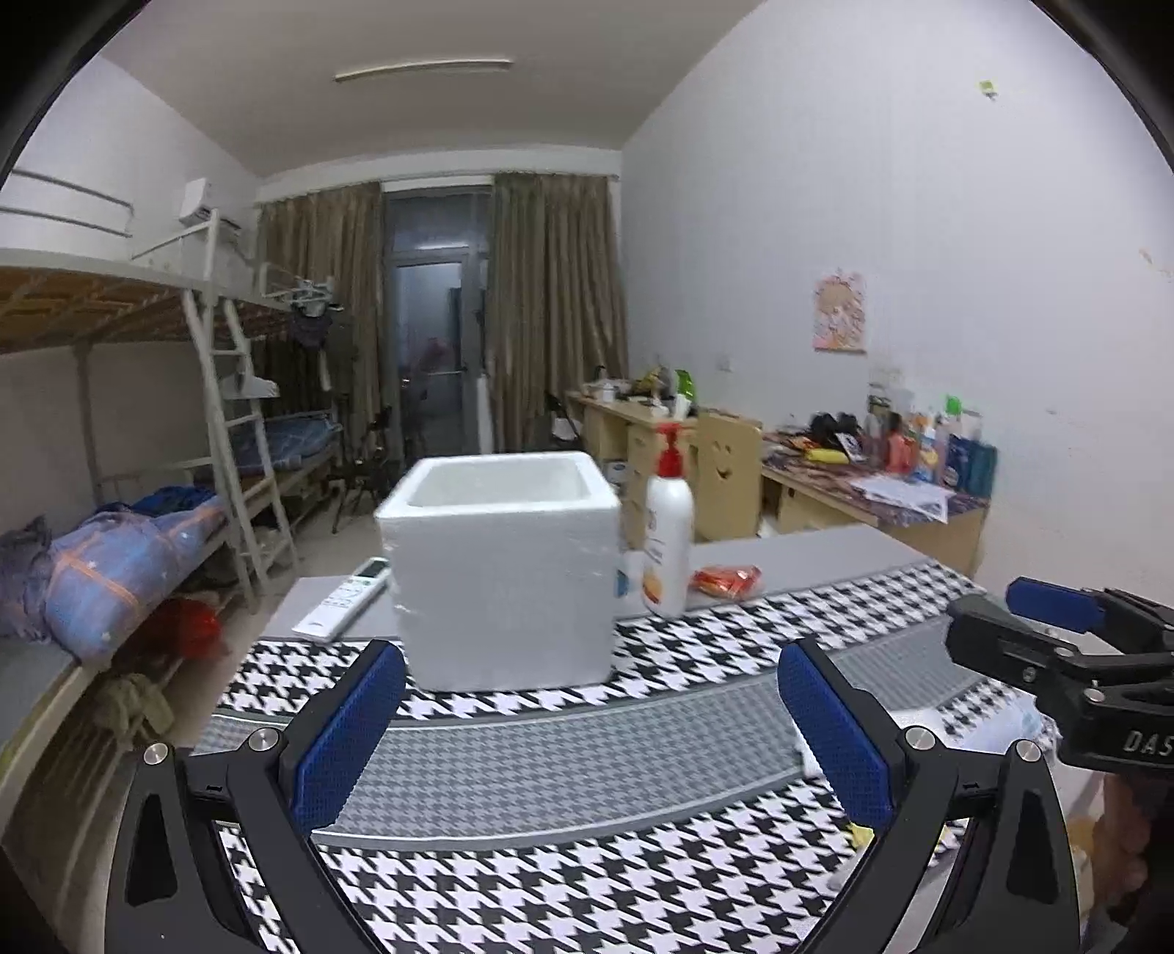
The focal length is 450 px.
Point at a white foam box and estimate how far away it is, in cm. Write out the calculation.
Position in the image: (503, 548)
Edges: (391, 578), (616, 567)
Span in the image = sqrt((616 - 391)^2 + (578 - 567)^2) = 225 px
Physical span: about 16.6 cm
Distance from the camera = focal length * physical span / span in the image = 450 * 16.6 / 225 = 33.2 cm
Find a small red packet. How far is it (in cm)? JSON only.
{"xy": [715, 581], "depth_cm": 50.2}
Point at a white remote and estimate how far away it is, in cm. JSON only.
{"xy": [323, 624], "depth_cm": 39.9}
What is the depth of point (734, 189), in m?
1.870
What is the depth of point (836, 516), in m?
0.918
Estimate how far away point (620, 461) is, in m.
2.806
